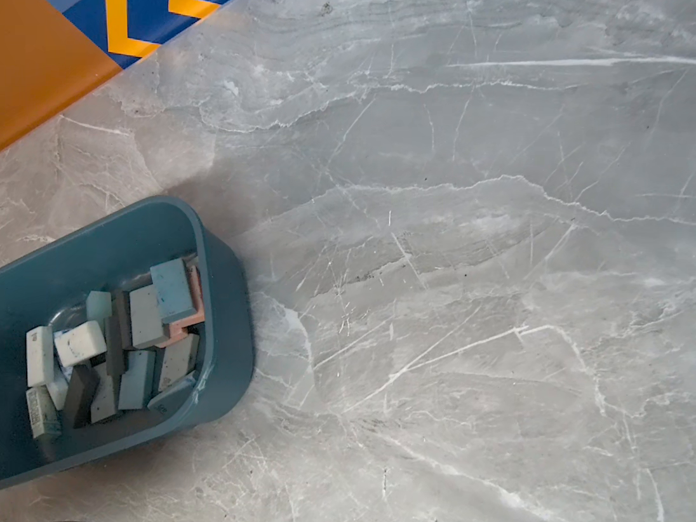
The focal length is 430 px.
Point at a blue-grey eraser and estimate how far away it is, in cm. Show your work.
Pixel: (176, 304)
Edges: (165, 262), (180, 318)
Apparent span = sqrt((180 - 165)**2 + (318 - 262)**2) = 58 px
Physical span ~ 4.6 cm
Distance = focal length * physical span / apparent span = 430 * 4.6 / 58 = 34.1 cm
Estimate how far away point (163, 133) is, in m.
0.43
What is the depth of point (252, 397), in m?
0.33
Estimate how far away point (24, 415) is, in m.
0.37
